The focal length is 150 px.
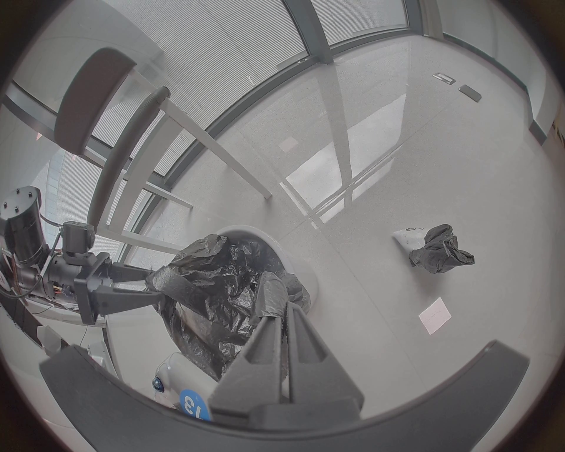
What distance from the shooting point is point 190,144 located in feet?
2.943

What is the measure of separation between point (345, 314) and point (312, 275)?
0.441 ft

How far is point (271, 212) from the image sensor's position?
52.6 cm

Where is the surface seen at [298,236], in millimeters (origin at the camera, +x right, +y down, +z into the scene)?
(48, 29, 457)

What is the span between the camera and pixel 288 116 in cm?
65.7

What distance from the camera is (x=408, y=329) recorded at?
10.13 inches

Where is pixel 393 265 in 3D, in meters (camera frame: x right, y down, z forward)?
(0.278, 0.097, 0.321)

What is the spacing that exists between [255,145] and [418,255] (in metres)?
0.760

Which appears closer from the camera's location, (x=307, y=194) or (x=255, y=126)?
(x=307, y=194)

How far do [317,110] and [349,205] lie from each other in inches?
20.06

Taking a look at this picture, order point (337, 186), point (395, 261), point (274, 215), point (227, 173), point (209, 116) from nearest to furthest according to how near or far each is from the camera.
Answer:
1. point (395, 261)
2. point (337, 186)
3. point (274, 215)
4. point (227, 173)
5. point (209, 116)

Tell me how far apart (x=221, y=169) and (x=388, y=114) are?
31.76 inches

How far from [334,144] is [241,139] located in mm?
526

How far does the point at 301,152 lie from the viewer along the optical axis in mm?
549

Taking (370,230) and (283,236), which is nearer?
(370,230)

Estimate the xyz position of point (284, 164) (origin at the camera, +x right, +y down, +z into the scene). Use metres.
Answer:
(0.007, -0.244, 0.569)

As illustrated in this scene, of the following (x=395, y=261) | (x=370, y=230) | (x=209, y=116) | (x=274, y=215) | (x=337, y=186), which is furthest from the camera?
(x=209, y=116)

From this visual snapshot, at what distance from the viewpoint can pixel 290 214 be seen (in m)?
0.492

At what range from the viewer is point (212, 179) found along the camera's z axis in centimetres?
75.2

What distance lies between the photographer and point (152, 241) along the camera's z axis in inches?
14.31

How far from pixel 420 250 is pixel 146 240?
67.9 centimetres

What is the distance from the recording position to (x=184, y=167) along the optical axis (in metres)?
0.935

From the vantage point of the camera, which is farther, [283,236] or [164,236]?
[164,236]
